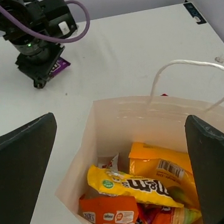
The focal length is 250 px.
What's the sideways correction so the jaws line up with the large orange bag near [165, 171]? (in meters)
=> right by 0.059 meters
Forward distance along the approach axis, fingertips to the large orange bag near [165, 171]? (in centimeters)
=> 6.6 centimeters
